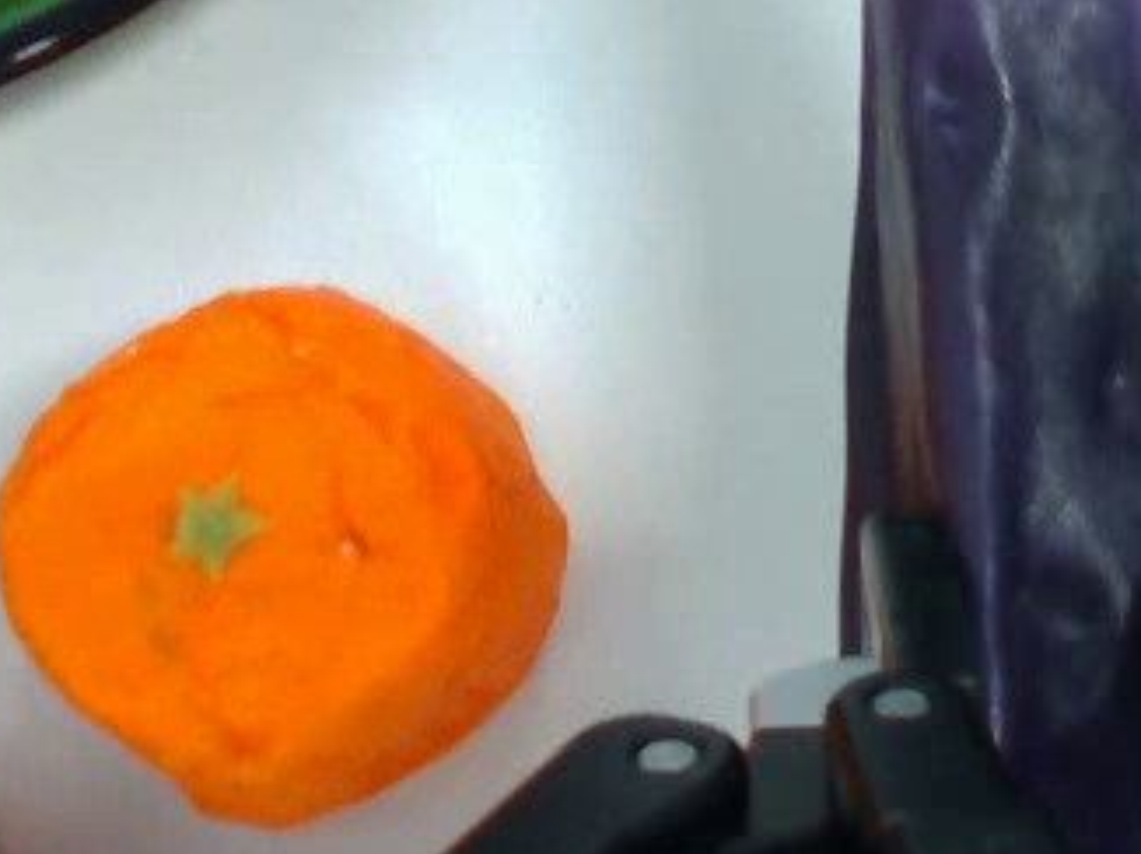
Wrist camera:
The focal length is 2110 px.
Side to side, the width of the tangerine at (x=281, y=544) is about 61 millimetres.
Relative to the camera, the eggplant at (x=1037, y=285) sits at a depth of 184 millimetres.
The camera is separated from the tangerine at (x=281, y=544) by 223 millimetres.
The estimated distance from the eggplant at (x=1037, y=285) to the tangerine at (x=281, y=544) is 87 millimetres.
